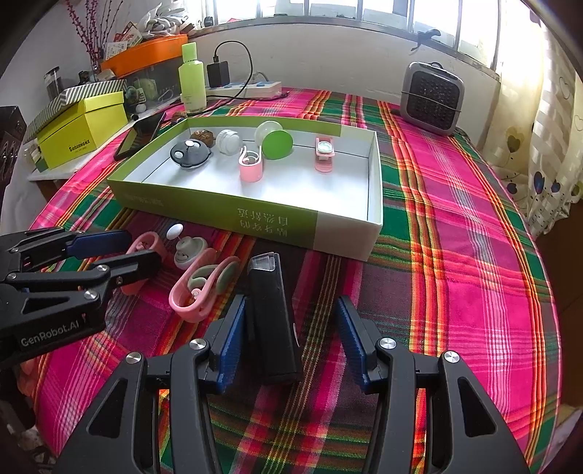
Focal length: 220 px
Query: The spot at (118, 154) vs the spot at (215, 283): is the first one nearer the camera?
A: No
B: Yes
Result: A
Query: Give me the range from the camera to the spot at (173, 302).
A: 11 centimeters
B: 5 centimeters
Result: A
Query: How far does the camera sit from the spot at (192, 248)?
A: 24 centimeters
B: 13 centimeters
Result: B
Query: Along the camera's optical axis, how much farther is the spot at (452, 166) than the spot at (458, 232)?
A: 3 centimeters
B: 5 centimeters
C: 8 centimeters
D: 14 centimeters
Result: C
